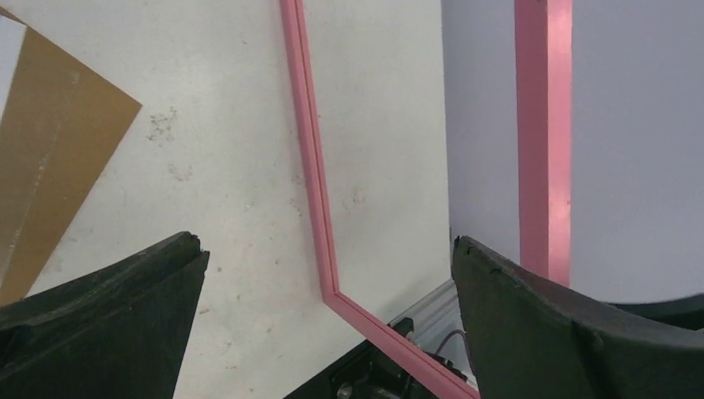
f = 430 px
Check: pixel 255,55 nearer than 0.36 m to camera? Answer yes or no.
no
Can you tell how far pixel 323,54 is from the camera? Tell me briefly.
Looks like 0.539 m.
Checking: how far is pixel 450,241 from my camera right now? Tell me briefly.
It's roughly 0.879 m from the lens.
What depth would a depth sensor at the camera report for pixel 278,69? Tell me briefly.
Maybe 0.489 m.
